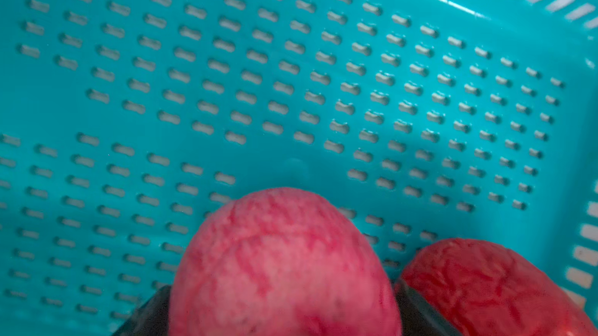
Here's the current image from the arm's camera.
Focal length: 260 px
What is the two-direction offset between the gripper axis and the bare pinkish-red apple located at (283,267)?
0.1 in to the left and 1.6 in up in the end effector's frame.
